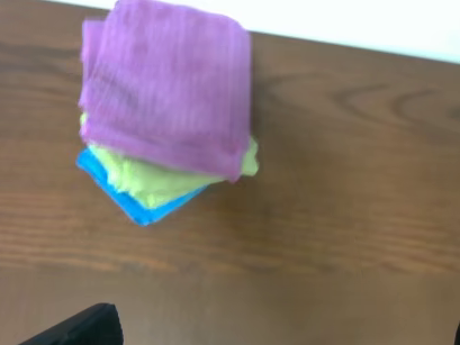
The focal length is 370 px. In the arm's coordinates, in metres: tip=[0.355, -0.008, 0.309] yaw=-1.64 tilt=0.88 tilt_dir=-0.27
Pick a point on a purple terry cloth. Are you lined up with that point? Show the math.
Purple terry cloth: at (165, 91)
Where the gripper would land, going straight down: (212, 339)
Error right in the picture ≈ -0.065 m
Error up in the picture ≈ 0.203 m
Picture right, in the arm's axes = (cos(yaw), sin(yaw)) = (cos(-1.64), sin(-1.64)) = (-0.069, -0.998)
Picture up, in the arm's axes = (-sin(yaw), cos(yaw)) = (0.998, -0.069)
Move = error right × picture right + error up × picture up = -0.065 × (-0.069, -0.998) + 0.203 × (0.998, -0.069) = (0.207, 0.051) m
Target = tip + move = (0.355, -0.008) + (0.207, 0.051) = (0.562, 0.043) m
Distance to move = √(0.207² + 0.051²) = 0.213 m
Lined up (within 0.02 m)? 0.213 ≥ 0.02, so no
